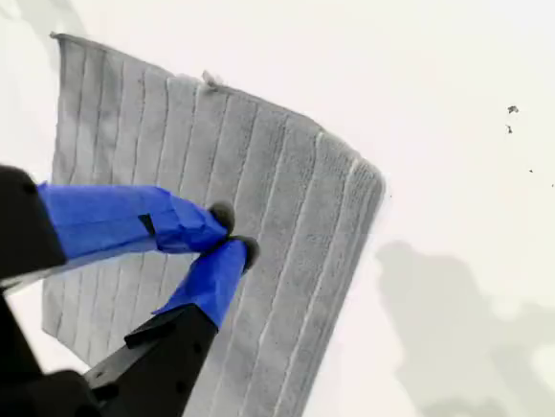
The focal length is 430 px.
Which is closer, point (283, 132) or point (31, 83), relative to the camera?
point (283, 132)

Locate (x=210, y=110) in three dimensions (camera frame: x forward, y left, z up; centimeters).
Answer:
(27.8, 4.3, 6.3)

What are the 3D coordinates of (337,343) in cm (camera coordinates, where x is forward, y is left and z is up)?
(26.1, -3.6, -8.1)

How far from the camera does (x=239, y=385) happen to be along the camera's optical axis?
1.003 feet

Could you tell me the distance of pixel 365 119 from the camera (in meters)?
0.230

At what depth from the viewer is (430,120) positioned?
210 millimetres

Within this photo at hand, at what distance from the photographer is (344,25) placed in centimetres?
22.8

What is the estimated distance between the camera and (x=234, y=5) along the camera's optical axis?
0.879ft

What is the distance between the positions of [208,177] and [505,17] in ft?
0.609

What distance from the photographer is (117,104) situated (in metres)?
0.320

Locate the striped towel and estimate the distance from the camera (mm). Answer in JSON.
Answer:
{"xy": [287, 194], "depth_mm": 259}

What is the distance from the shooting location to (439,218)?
21.5cm

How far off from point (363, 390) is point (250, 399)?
0.285 ft

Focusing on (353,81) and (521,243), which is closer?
(521,243)

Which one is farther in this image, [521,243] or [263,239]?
[263,239]

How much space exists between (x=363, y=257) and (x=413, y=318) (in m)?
0.041

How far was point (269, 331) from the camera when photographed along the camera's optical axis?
28.4cm

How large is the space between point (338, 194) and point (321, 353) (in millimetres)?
100
